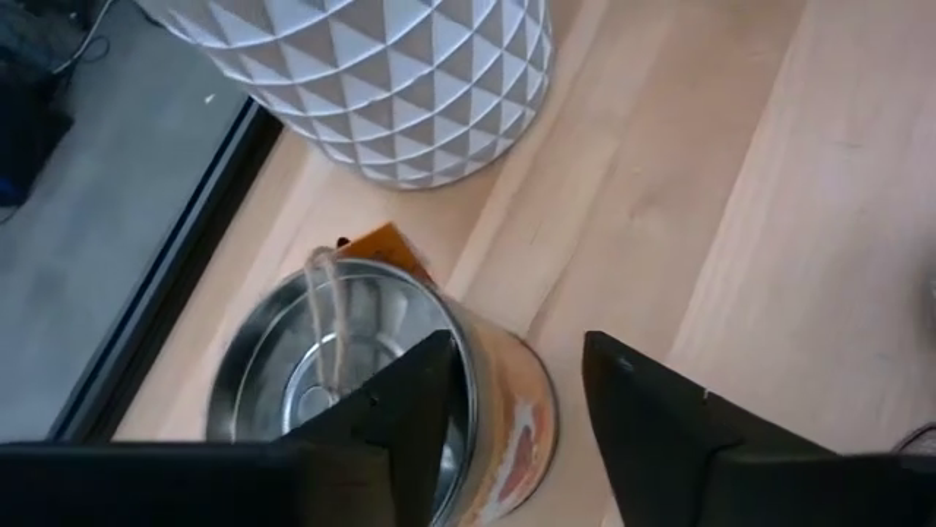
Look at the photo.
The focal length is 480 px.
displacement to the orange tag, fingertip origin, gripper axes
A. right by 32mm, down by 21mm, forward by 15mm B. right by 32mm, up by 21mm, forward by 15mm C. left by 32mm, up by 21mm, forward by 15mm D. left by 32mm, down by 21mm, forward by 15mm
C
